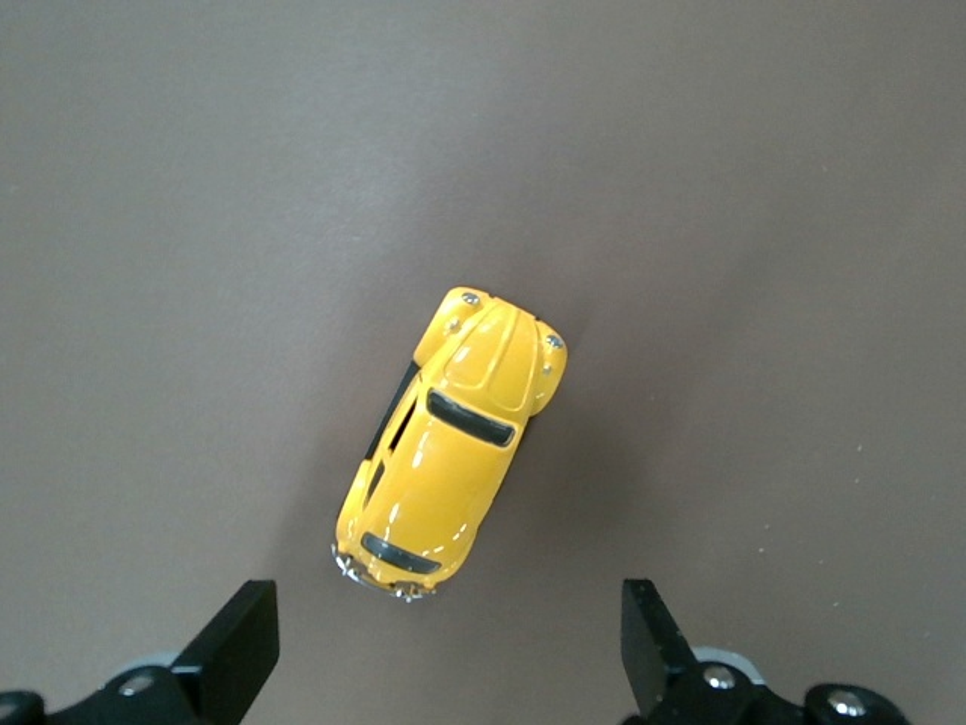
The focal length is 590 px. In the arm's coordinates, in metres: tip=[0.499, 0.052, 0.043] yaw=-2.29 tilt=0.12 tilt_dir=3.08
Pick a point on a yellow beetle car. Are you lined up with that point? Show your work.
Yellow beetle car: pixel (488, 363)
Spot straight below the gripper: (450, 552)
Offset right in the image ≈ 0.015 m
Offset up in the image ≈ 0.059 m
Image right, in the arm's axes = (cos(yaw), sin(yaw)) = (cos(-2.29), sin(-2.29)) = (-0.659, -0.752)
Image up, in the arm's axes = (-sin(yaw), cos(yaw)) = (0.752, -0.659)
Move = offset right × image right + offset up × image up = 0.015 × (-0.659, -0.752) + 0.059 × (0.752, -0.659) = (0.034, -0.050) m
Goal = tip + move = (0.499, 0.052) + (0.034, -0.050) = (0.533, 0.002) m
Length of the move = √(0.034² + (-0.050)²) = 0.060 m
Lined up (within 0.02 m)? 0.060 ≥ 0.02, so no
